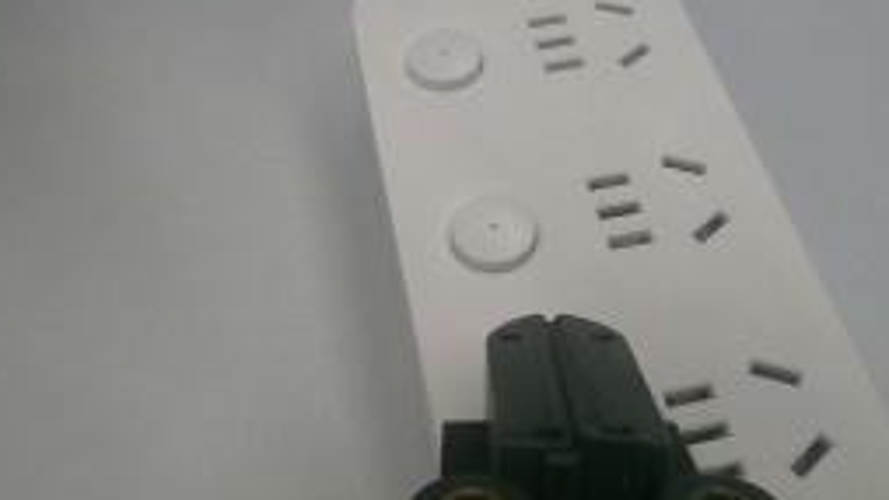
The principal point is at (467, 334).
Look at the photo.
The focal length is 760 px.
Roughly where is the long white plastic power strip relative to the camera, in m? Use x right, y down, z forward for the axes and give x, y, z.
[0.021, -0.023, 0.133]

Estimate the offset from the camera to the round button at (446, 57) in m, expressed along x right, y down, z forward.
[-0.004, -0.054, 0.149]

